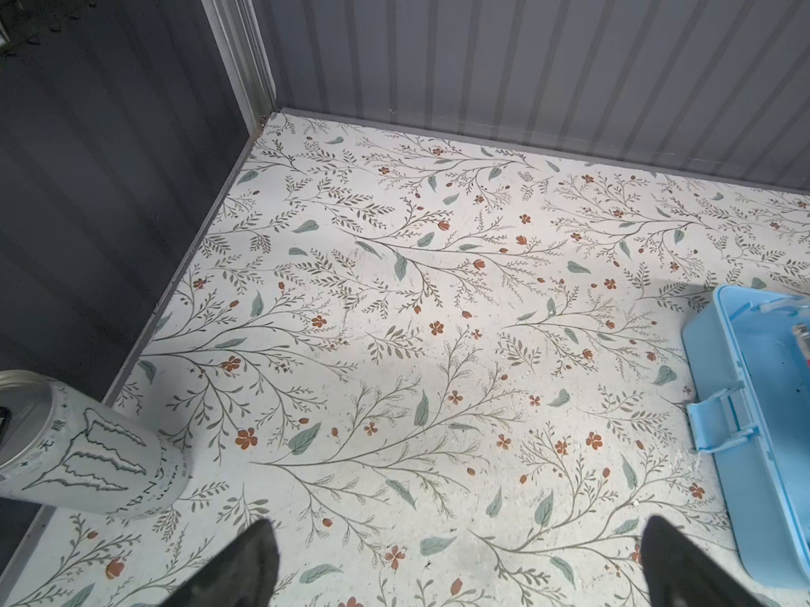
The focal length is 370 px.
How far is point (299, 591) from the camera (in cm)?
28.5
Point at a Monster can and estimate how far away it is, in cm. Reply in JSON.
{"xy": [28, 441], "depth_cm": 18.4}
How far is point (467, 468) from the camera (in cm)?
34.2
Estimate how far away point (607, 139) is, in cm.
62.3
